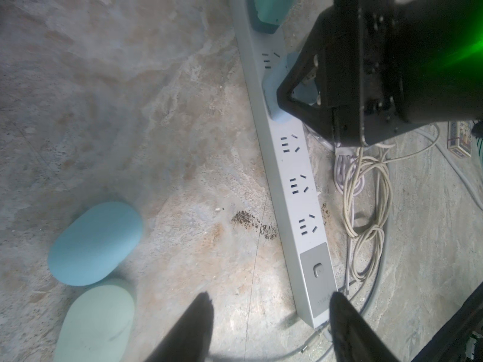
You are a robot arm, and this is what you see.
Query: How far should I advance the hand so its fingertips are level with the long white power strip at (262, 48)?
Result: Approx. 19.0 cm.
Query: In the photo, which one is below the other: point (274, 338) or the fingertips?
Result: Point (274, 338).
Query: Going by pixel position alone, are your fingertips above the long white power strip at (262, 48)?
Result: No.
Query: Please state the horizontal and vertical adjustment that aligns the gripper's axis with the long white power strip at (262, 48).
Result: Left 0.7 cm and up 11.2 cm.
